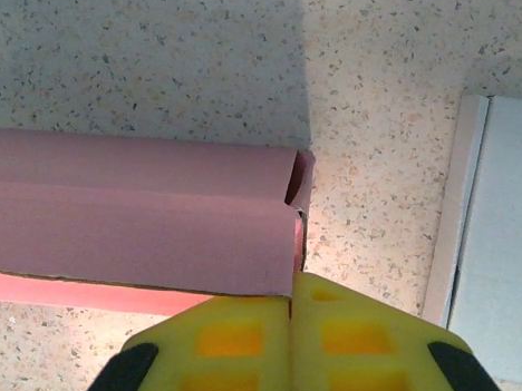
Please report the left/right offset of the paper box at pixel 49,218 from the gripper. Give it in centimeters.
left: 5.3 cm
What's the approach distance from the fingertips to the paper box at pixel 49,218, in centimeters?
~0.9 cm
